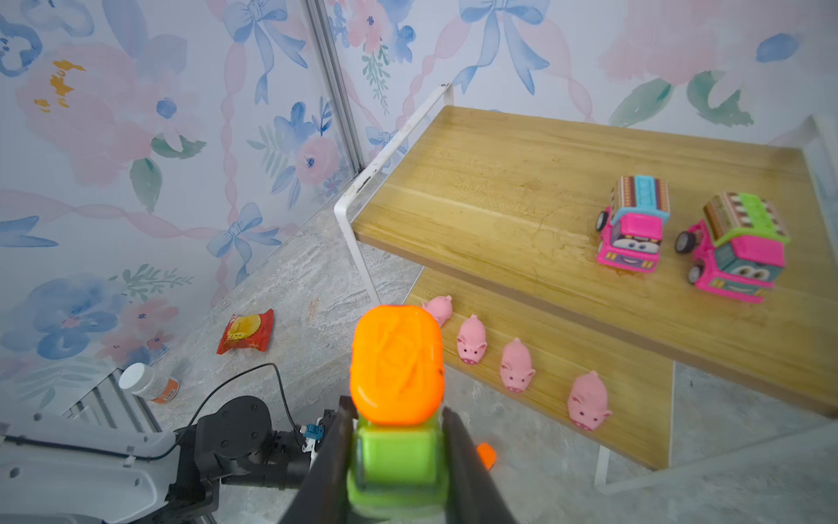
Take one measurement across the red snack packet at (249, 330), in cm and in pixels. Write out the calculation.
True size ≈ 9.1 cm
Endpoints: (223, 332), (271, 330)
Size in pixels = √((271 - 223)² + (332 - 330)²) = 48 px
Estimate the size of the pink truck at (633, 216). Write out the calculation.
True size ≈ 5.5 cm
Endpoints: (621, 268), (643, 175)
Size in pixels = √((643 - 621)² + (268 - 175)²) = 96 px
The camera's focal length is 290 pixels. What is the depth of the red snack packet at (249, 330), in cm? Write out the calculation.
Depth = focal length · true size / size in pixels = 290 · 9.1 / 48 = 55.0 cm
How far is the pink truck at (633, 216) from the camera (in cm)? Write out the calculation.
Depth = focal length · true size / size in pixels = 290 · 5.5 / 96 = 16.6 cm
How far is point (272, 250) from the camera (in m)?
0.793
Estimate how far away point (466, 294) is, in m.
0.388
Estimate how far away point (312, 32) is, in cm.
65.7
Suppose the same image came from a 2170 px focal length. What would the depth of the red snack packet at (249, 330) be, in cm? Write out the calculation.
Depth = focal length · true size / size in pixels = 2170 · 9.1 / 48 = 411.4 cm
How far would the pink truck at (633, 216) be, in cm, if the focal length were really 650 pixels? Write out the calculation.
Depth = focal length · true size / size in pixels = 650 · 5.5 / 96 = 37.2 cm
